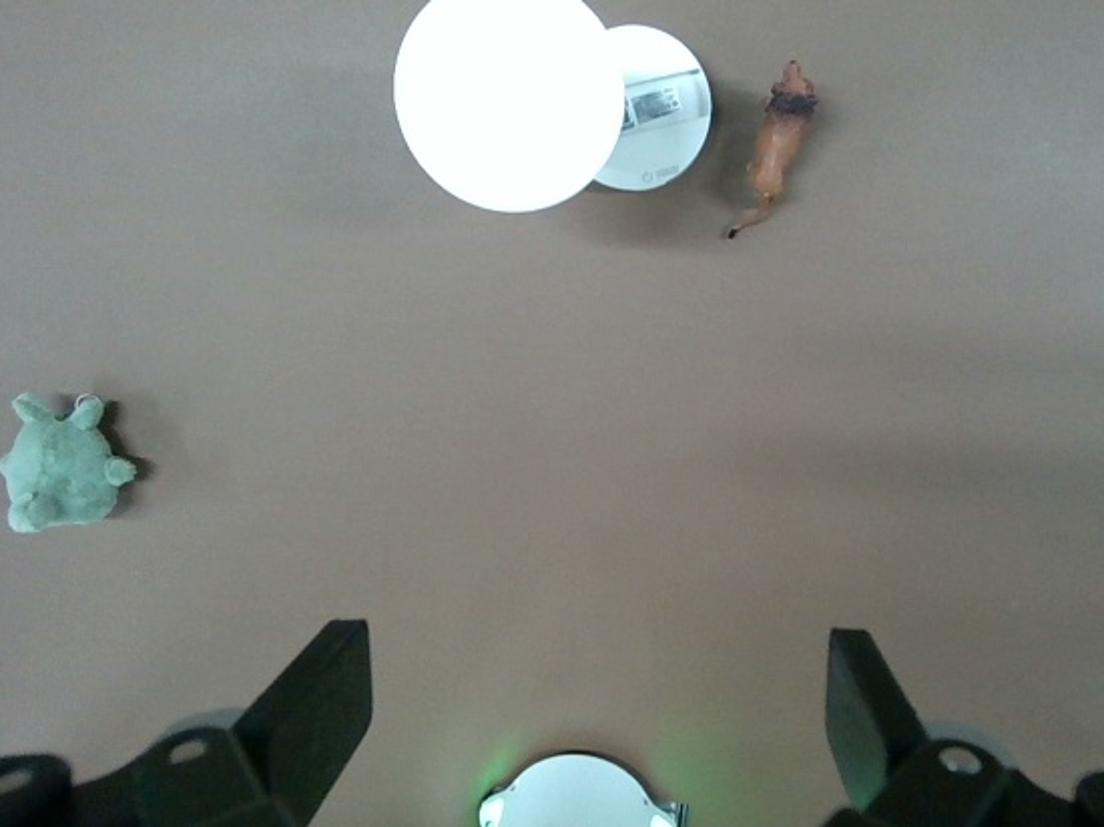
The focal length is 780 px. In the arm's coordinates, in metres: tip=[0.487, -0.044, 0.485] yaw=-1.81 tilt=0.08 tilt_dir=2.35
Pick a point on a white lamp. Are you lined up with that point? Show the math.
White lamp: pixel (544, 91)
Where the gripper would land: (661, 359)
Gap right in the picture: about -0.050 m
Gap up in the picture: about 0.170 m
Picture right, in the arm's axes = (cos(yaw), sin(yaw)) = (cos(-1.81), sin(-1.81)) = (-0.237, -0.972)
Picture up, in the arm's axes = (-sin(yaw), cos(yaw)) = (0.972, -0.237)
Move = gap right * picture right + gap up * picture up = -0.050 * (-0.237, -0.972) + 0.170 * (0.972, -0.237) = (0.177, 0.008) m
New position = tip + move = (0.487, -0.044) + (0.177, 0.008) = (0.664, -0.036) m
Length of the move = sqrt(0.177^2 + 0.008^2) = 0.177 m
Lined up (within 0.02 m)? 0.177 >= 0.02, so no
